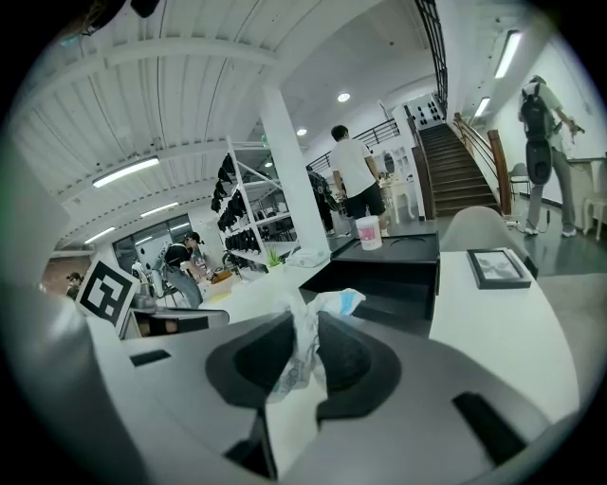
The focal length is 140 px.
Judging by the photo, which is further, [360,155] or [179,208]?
[179,208]

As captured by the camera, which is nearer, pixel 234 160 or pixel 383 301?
pixel 383 301

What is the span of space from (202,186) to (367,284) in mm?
5281

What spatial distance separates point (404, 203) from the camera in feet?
8.450

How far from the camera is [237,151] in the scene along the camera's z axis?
1346mm

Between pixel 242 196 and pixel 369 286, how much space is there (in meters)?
1.437

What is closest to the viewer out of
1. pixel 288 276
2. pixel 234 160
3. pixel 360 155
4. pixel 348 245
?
pixel 348 245

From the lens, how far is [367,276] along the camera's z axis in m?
0.309

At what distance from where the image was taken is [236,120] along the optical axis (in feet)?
6.232

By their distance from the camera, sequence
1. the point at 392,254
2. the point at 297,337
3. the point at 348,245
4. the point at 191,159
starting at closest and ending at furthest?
the point at 297,337, the point at 392,254, the point at 348,245, the point at 191,159

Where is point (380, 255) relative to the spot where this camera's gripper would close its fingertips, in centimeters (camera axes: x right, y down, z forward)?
(17.0, -2.4, 18.7)

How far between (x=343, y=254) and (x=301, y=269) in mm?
226

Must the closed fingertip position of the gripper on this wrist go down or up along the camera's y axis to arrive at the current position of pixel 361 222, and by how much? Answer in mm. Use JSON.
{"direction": "up", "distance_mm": 102}

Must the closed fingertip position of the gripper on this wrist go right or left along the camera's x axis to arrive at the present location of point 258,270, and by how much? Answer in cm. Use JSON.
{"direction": "left", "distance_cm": 88.1}

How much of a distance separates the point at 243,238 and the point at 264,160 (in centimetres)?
118.0

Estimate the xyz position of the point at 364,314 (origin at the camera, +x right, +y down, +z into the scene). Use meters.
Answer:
(0.081, 0.099, 0.178)

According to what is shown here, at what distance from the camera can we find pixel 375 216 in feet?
1.085

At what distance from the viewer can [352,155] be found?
155.8cm

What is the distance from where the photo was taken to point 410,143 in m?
1.985

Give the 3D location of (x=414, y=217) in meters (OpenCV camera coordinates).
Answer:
(2.176, -0.501, 2.447)

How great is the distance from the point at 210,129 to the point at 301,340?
10.547ft

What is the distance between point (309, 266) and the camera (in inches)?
20.87

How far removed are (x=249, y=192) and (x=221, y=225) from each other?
1352 mm

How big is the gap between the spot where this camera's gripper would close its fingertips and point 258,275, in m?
2.507

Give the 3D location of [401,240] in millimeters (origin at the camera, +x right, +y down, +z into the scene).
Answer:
(243, -6, 325)

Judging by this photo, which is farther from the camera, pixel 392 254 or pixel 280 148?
pixel 280 148

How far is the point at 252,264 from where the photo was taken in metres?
2.720
